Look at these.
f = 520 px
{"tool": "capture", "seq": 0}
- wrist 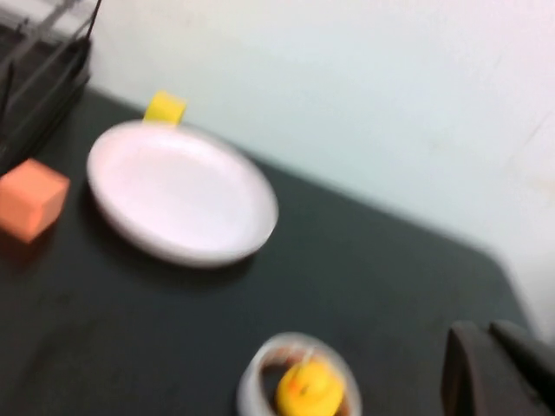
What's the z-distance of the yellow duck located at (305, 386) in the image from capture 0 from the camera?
about 40.3 centimetres
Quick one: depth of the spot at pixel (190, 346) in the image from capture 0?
about 41.9 centimetres
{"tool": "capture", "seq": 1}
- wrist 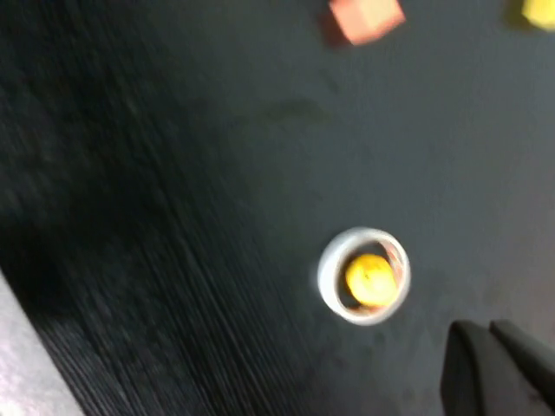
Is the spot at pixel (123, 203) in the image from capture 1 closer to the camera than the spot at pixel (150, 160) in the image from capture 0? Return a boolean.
true
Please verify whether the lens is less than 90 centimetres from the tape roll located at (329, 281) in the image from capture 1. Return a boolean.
true
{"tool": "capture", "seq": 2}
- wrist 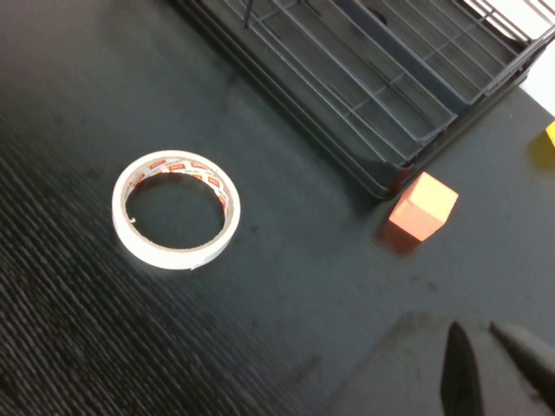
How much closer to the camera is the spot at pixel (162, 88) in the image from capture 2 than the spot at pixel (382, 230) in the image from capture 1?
9.5 centimetres
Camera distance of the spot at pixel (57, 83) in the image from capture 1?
about 39.1 centimetres
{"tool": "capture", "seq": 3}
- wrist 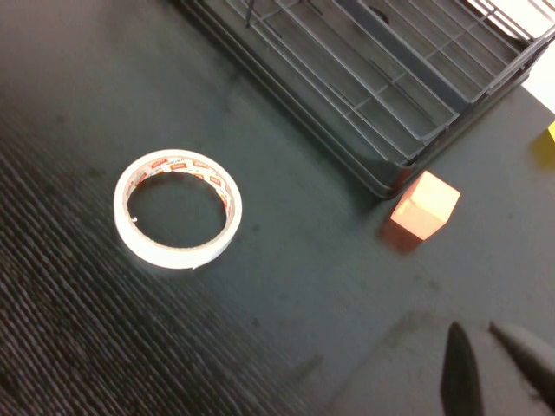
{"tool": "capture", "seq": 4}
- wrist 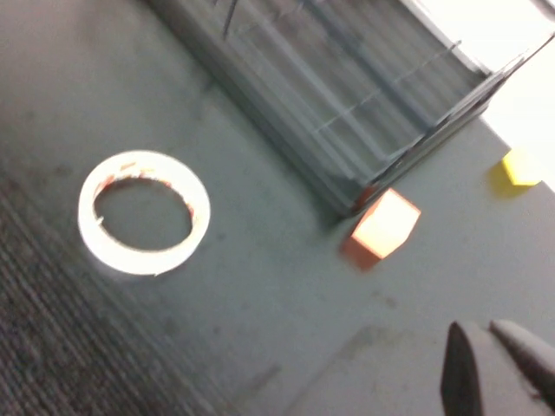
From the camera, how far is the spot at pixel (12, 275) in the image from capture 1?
about 40.1 centimetres
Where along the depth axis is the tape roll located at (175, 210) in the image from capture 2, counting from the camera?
about 41.0 centimetres
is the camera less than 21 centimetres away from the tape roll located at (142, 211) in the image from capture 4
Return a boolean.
false
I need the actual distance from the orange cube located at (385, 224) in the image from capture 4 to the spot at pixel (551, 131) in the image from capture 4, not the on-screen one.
about 30.5 centimetres
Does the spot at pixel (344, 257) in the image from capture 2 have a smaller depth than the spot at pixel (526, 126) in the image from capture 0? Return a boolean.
true
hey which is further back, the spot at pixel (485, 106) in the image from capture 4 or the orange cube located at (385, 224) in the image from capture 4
the spot at pixel (485, 106) in the image from capture 4
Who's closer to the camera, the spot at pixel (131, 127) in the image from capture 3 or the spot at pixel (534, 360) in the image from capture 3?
the spot at pixel (534, 360) in the image from capture 3
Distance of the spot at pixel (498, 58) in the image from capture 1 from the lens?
about 57.7 centimetres
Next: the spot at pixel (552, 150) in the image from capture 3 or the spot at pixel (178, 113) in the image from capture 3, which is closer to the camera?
the spot at pixel (178, 113) in the image from capture 3
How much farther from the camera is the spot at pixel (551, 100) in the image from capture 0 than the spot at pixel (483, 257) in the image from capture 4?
14.3 centimetres
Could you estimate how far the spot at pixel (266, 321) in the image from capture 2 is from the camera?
about 39.1 centimetres
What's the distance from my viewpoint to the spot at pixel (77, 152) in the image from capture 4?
about 41.3 centimetres
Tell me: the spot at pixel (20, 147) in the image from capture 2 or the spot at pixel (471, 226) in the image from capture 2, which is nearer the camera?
the spot at pixel (20, 147) in the image from capture 2
